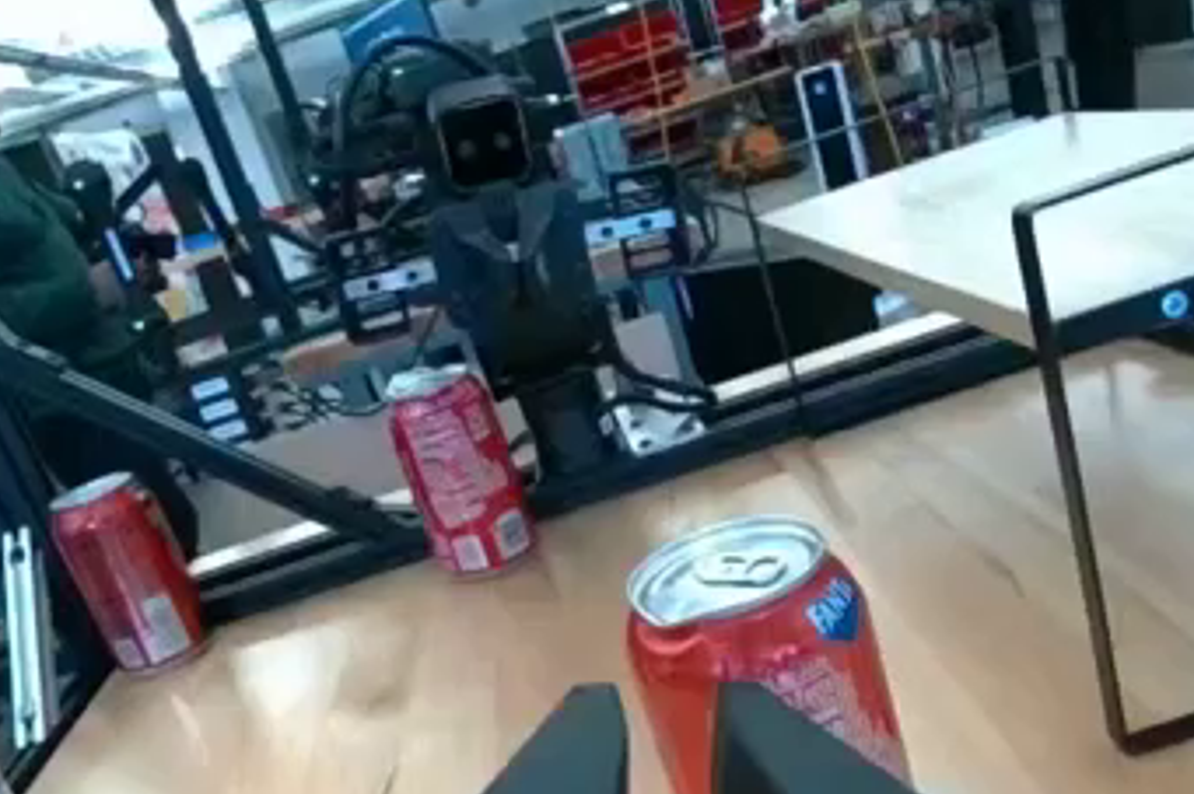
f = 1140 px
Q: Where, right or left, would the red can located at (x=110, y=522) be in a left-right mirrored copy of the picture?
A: right
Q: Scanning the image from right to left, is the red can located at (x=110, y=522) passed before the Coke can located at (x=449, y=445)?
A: no
